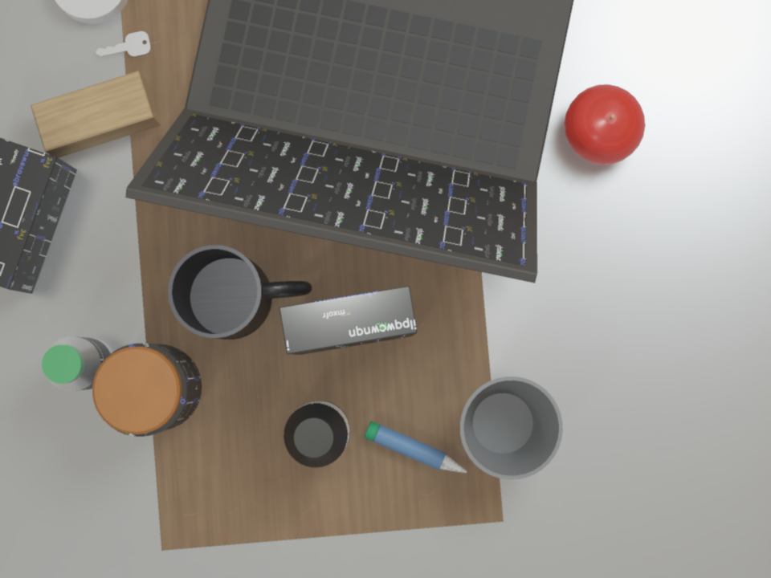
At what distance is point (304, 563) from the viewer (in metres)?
1.172

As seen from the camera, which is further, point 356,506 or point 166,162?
point 356,506

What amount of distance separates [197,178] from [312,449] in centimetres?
22.3

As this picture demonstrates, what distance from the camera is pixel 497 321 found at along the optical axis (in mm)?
1182

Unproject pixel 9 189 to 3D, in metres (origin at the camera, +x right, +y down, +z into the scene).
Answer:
(-0.299, -0.079, 1.111)

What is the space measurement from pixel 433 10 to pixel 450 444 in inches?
14.43

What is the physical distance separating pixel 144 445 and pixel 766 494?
524 mm

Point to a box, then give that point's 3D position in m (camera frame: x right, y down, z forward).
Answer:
(348, 321), at (-0.027, 0.023, 1.001)

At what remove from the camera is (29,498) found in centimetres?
117.4

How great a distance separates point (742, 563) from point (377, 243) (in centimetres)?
43.4

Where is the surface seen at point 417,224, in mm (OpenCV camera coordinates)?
(24, -48, 1048)

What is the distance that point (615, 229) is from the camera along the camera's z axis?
1186 mm

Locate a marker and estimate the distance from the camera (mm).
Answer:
(410, 448), 1161 mm

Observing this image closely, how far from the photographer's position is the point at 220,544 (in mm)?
1172

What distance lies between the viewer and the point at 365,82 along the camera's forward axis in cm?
117.8

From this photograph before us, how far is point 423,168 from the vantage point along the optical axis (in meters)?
1.153

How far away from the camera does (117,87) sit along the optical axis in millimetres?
1148

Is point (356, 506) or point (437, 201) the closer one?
point (437, 201)
